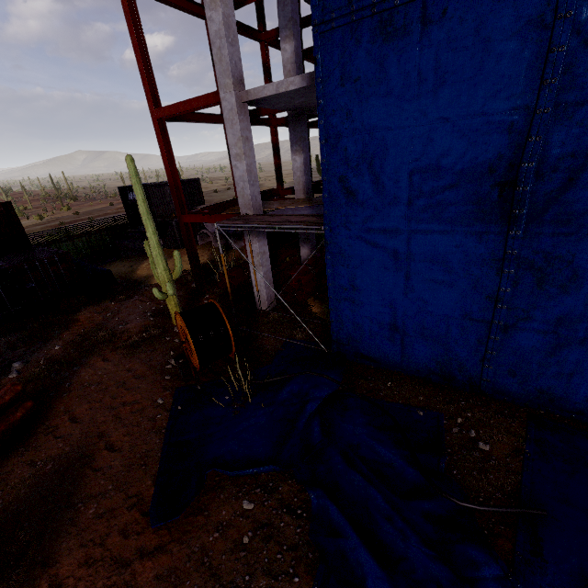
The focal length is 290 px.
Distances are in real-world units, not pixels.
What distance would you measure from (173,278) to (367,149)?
8582 millimetres

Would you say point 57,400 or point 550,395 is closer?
point 550,395

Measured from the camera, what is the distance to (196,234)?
73.7 feet

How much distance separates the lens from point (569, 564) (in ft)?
13.7

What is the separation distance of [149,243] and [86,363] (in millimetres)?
4666

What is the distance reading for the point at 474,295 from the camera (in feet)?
20.7

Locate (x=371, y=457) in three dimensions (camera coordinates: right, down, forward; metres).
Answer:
(1.56, 3.30, 5.91)

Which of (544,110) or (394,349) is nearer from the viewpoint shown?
(544,110)

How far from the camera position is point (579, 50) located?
426cm

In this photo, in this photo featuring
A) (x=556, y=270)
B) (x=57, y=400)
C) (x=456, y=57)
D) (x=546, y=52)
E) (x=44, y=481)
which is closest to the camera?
(x=546, y=52)

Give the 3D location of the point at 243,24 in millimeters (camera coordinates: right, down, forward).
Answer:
(-2522, -13335, 14539)

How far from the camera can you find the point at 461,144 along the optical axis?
5398 mm

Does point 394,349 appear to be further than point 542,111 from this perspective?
Yes

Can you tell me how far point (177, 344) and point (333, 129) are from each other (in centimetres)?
859

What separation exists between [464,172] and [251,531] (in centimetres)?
749

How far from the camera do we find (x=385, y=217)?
6625mm

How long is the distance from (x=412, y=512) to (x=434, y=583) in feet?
3.07

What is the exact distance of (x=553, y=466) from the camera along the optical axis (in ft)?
17.8

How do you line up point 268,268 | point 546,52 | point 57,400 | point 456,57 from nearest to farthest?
point 546,52, point 456,57, point 57,400, point 268,268

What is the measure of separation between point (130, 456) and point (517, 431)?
330 inches

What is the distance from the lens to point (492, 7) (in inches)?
178

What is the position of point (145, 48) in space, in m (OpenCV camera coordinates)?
(-5.45, -9.03, 10.80)

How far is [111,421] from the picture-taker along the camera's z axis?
7.64m
